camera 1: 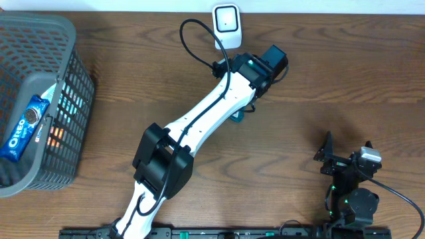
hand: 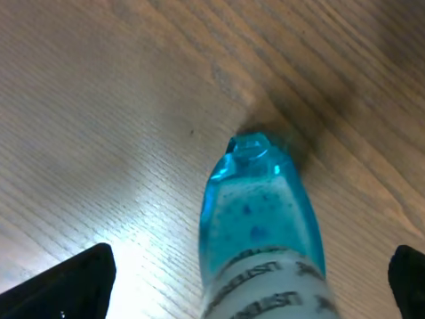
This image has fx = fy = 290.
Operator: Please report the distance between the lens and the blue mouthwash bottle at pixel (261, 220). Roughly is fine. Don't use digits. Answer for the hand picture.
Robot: fourteen centimetres
